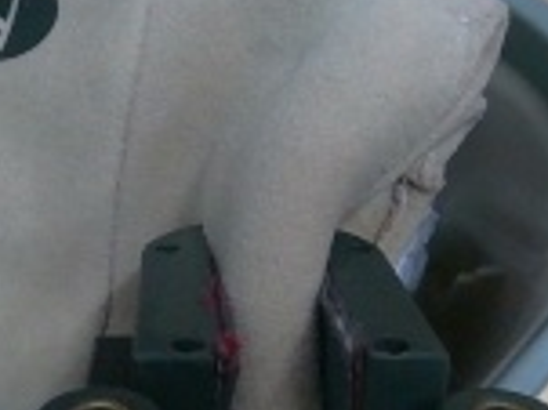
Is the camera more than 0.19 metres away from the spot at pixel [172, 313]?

No

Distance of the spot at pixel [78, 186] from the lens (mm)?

108

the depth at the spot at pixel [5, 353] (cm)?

9.9

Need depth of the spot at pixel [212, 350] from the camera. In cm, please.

7.5

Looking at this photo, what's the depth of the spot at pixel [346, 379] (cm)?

7.8

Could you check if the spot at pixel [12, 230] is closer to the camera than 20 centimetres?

Yes

